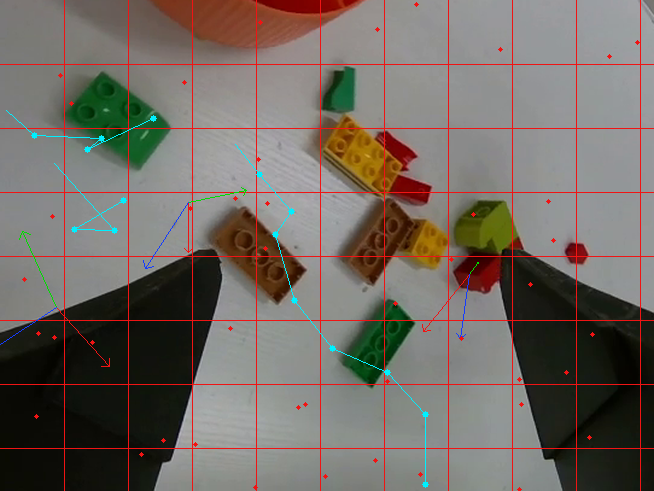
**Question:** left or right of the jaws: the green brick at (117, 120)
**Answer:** Left

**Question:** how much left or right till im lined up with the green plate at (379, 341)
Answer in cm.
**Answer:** Right: 1.0 centimetres

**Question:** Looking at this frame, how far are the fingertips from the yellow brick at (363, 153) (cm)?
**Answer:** 20.8 centimetres

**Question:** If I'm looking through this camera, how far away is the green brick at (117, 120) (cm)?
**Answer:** 25.6 centimetres

